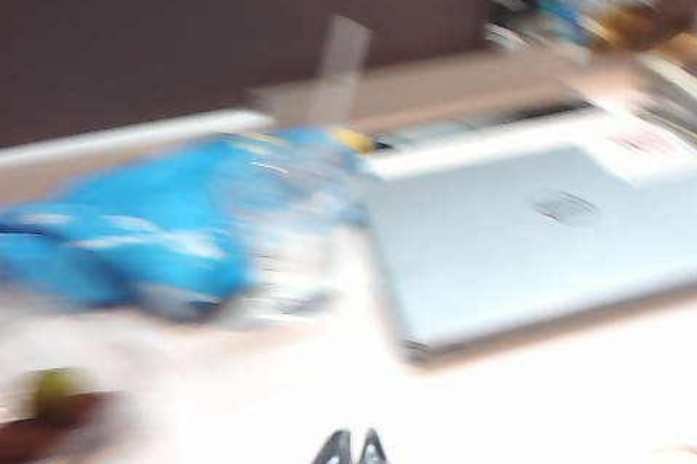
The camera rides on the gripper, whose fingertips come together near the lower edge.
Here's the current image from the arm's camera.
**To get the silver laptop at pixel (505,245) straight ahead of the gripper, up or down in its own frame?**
down

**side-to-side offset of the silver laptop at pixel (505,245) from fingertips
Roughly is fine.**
73 mm right

